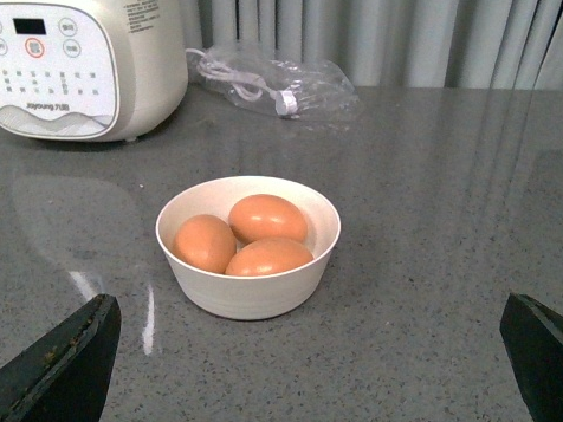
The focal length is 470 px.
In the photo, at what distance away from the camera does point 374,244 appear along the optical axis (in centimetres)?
36.4

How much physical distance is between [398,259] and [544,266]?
10.4 centimetres

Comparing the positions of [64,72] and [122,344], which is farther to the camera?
[64,72]

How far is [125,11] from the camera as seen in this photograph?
42.9cm

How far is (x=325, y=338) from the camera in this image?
280mm

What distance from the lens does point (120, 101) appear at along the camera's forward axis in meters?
0.452

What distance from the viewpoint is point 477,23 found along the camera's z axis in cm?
68.1

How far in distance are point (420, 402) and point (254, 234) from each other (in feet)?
0.466

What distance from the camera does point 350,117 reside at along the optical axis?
23.58 inches

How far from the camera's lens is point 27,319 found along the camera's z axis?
286mm

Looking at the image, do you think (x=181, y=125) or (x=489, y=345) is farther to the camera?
(x=181, y=125)

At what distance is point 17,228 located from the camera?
0.370 meters

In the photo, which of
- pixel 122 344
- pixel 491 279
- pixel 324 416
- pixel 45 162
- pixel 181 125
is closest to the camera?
pixel 324 416

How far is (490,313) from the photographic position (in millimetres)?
302

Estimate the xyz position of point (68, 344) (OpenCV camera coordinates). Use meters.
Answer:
(-0.037, 0.023, 0.080)

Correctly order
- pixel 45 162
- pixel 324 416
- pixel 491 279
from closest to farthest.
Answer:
pixel 324 416
pixel 491 279
pixel 45 162

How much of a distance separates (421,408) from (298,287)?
9.0 cm

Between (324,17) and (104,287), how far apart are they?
504 millimetres

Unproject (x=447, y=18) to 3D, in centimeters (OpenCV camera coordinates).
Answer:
(23.3, -27.2, 66.3)

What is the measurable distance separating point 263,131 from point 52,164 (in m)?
0.231

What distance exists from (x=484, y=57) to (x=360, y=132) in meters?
0.288

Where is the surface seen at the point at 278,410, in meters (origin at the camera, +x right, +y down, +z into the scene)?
(-0.002, 0.101, 0.239)

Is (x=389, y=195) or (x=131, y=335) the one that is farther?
(x=389, y=195)
